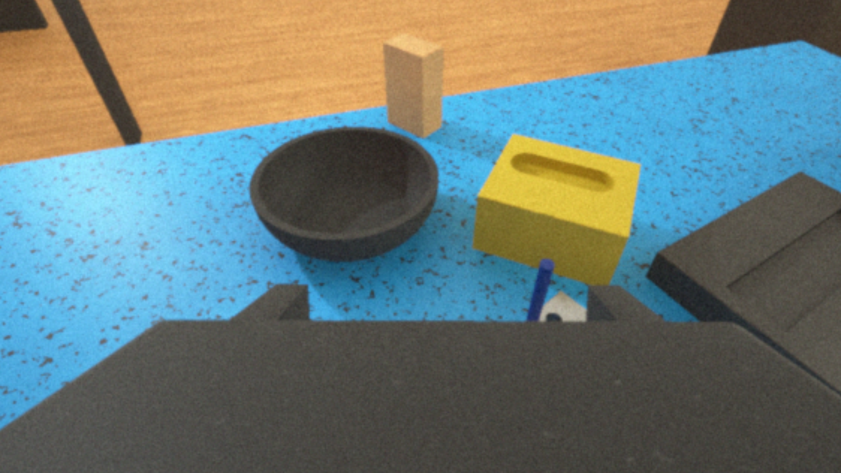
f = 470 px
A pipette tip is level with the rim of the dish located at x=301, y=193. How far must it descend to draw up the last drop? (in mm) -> 32 mm
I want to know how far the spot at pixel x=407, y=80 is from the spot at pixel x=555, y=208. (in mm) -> 168 mm
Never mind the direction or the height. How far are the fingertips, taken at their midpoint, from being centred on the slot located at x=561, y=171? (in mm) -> 169 mm
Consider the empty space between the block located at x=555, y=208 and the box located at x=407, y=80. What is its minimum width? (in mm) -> 84 mm
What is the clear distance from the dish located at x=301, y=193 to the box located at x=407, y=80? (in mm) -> 49 mm
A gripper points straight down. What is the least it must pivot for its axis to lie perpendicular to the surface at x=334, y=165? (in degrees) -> 56 degrees
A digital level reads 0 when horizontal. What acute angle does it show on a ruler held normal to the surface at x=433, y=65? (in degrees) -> 0 degrees
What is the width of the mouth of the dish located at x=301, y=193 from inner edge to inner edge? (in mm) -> 103 mm
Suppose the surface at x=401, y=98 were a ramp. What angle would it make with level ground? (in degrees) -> 90 degrees
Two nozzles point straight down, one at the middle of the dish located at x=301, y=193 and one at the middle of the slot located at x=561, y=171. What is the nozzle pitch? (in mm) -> 131 mm
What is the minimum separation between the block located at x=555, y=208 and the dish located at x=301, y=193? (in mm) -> 26 mm
